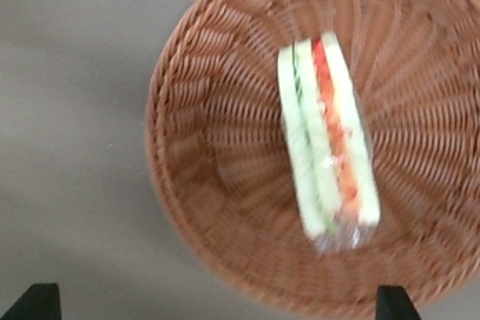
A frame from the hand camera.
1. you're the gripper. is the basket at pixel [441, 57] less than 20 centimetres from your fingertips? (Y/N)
N
